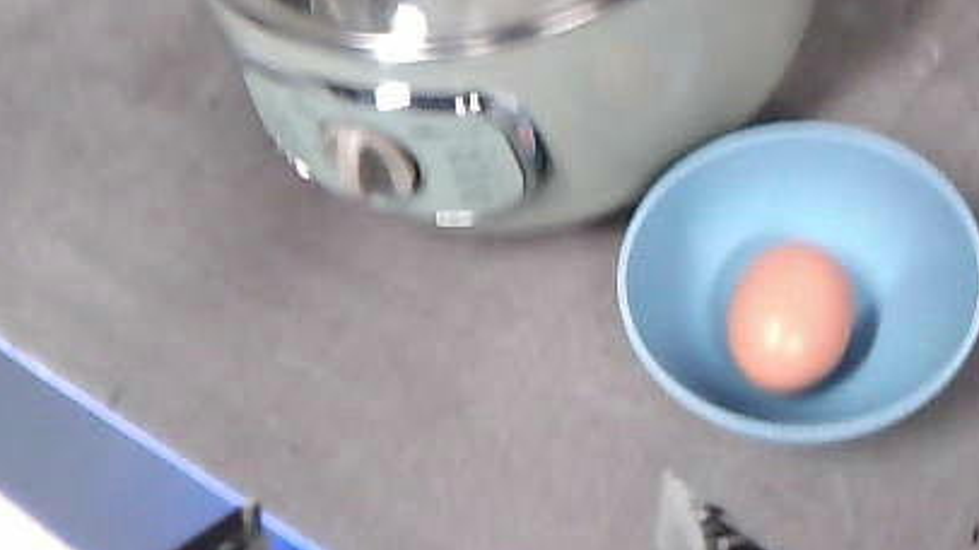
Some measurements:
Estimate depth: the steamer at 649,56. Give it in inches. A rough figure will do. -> Roughly 14 in from the viewpoint.
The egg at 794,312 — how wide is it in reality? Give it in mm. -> 43 mm or so.
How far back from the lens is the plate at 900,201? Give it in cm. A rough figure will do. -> Somewhere near 39 cm.
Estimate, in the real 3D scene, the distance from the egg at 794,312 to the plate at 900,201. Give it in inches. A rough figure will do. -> Somewhere around 2 in.
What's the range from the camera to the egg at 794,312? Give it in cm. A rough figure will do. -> It's roughly 38 cm from the lens.
